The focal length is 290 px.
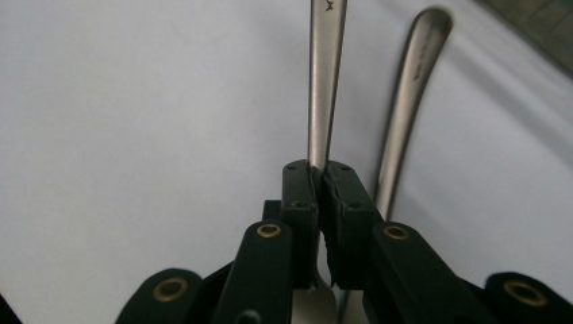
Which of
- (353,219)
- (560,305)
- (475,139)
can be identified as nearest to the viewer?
(560,305)

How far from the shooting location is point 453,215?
5.03 inches

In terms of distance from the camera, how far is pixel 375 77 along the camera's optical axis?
0.14 meters

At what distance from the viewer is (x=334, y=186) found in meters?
0.09

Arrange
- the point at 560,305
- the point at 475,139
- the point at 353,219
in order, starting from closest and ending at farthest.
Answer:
1. the point at 560,305
2. the point at 353,219
3. the point at 475,139

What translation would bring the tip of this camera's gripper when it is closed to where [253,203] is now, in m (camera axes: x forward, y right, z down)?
(0.023, -0.024, 0.012)

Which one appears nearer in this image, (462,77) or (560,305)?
(560,305)

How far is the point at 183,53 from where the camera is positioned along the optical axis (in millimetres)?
149

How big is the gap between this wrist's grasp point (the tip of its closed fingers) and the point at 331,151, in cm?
2.9

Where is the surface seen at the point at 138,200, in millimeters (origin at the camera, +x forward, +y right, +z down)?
(140, -71, 18)

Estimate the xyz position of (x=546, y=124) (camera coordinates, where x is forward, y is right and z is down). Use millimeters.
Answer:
(130, 116, -17)

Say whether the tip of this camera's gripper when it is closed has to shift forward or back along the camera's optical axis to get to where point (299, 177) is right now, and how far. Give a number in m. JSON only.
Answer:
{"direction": "back", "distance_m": 0.024}

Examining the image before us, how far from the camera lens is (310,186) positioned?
3.34 inches

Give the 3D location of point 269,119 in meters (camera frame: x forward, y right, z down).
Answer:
(0.141, -0.008, -0.020)

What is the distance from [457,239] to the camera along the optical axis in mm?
126

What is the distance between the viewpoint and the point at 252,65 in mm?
145

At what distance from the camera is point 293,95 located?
0.14m

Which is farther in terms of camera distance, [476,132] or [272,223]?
[476,132]

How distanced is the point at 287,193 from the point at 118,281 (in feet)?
0.35

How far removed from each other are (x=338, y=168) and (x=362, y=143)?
47 mm

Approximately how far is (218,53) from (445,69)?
11.0 centimetres

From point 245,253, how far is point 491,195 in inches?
4.66

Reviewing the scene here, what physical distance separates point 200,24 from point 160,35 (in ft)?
0.07

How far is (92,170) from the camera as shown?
144mm

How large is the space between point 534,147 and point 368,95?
76 millimetres

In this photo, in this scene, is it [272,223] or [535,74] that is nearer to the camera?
[272,223]

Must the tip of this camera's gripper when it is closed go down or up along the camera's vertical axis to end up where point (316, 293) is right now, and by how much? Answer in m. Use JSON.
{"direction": "down", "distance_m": 0.032}
